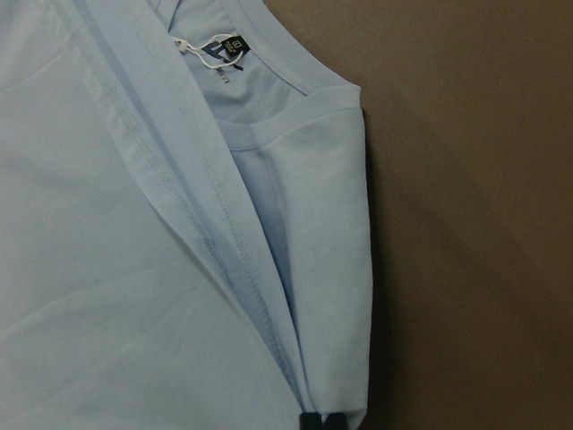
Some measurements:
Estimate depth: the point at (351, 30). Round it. 0.26 m.
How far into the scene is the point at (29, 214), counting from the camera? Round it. 0.30 m.
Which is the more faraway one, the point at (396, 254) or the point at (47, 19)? The point at (47, 19).
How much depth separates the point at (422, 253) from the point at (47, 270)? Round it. 0.06 m.
